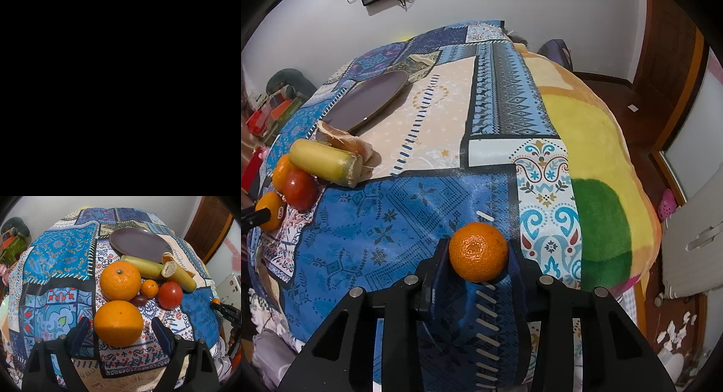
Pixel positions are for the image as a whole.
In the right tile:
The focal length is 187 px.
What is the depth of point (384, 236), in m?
0.133
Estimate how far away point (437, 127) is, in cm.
19.1
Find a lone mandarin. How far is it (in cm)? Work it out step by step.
Pixel: (478, 252)
Edges: (448, 254), (508, 251)
Span in pixels = sqrt((508 - 448)^2 + (254 - 251)^2) = 60 px
Physical span ≈ 3.5 cm
Distance from the camera = focal length * physical span / span in pixels = 187 * 3.5 / 60 = 10.9 cm
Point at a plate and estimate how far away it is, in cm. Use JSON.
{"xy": [367, 98], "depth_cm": 26.7}
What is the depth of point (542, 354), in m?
0.043
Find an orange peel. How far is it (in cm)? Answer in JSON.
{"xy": [343, 138], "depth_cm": 14.9}
